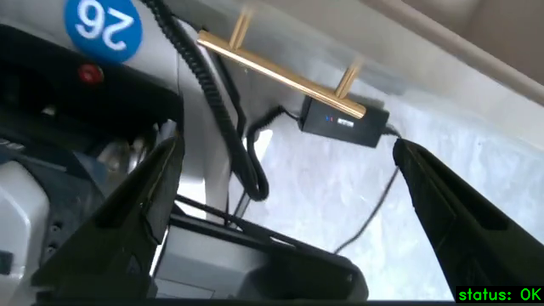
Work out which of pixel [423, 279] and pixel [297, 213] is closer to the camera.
Pixel [297, 213].
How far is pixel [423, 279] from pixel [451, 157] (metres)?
0.506 meters.
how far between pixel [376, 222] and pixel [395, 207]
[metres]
0.072 meters.
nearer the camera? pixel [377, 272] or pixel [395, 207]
Pixel [395, 207].
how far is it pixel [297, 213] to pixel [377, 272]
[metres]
0.408 meters.
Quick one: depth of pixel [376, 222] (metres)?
0.858 meters.
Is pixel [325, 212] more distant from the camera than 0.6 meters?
Yes.
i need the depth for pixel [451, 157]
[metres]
0.772 meters.
